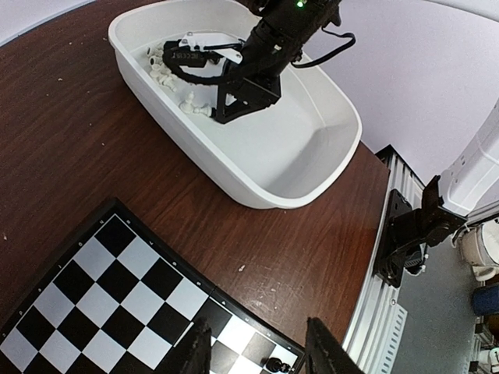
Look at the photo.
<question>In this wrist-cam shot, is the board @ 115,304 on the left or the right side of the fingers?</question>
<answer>Left</answer>
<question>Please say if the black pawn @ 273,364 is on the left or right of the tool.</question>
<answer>Right</answer>
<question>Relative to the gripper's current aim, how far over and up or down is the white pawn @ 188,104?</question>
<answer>99 millimetres left and 59 millimetres up</answer>
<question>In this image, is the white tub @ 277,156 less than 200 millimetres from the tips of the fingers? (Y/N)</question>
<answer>N</answer>
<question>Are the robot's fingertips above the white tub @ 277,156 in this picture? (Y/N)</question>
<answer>N</answer>
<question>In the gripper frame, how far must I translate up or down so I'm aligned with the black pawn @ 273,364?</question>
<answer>180 millimetres down</answer>
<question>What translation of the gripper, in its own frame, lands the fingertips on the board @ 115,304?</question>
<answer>134 millimetres left, 92 millimetres down and 81 millimetres forward</answer>
